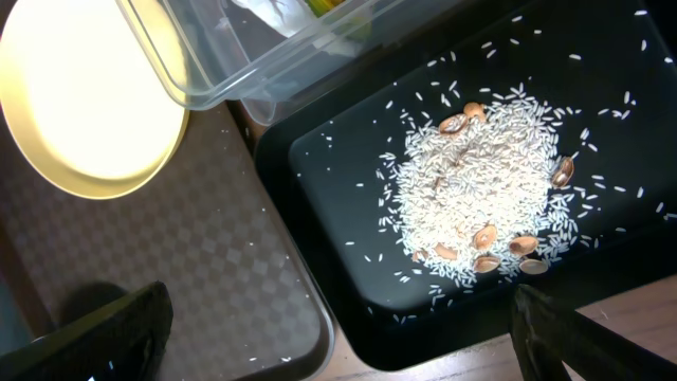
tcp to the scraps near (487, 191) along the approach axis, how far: 145 millimeters.
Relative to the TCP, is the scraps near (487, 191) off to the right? Yes.
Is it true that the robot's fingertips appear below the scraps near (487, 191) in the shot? Yes.
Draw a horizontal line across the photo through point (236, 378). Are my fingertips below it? No.
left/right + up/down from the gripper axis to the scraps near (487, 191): 105 millimeters to the right, 29 millimeters down.
